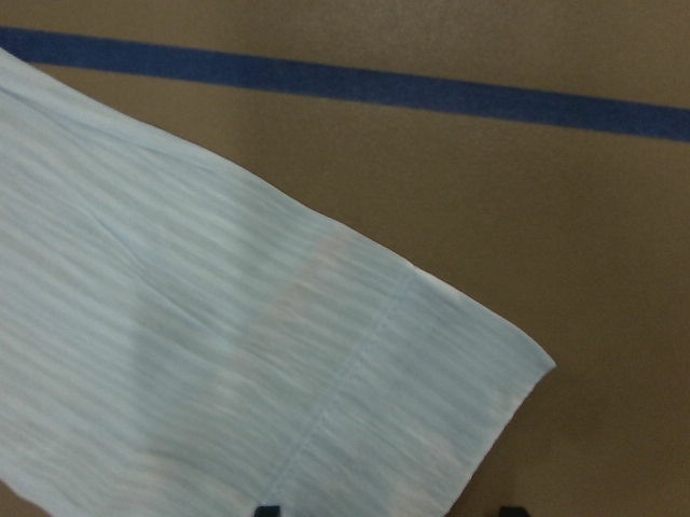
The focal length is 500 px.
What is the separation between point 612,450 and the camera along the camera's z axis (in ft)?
0.504

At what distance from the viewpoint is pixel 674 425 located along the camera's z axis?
0.153 meters

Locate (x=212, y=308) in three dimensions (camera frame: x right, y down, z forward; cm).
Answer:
(-4.1, 1.6, 15.2)

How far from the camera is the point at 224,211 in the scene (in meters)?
0.151

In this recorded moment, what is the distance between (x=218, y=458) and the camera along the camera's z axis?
15.2 centimetres

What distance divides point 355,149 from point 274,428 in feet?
0.291

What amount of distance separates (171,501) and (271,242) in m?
0.085

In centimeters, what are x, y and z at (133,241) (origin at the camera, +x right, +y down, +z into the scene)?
(-6.5, -0.5, 15.1)

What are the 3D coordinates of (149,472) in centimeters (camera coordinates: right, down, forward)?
(-6.0, 6.6, 15.2)

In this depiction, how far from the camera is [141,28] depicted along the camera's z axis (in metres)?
0.151

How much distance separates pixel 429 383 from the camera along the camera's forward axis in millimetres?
151

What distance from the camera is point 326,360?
152mm

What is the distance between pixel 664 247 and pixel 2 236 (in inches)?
7.94

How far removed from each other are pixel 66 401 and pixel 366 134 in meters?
0.122

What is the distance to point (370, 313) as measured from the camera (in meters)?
0.151

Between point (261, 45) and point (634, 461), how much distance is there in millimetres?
171

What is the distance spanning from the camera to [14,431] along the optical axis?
0.497ft

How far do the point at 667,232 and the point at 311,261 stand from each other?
0.359 ft
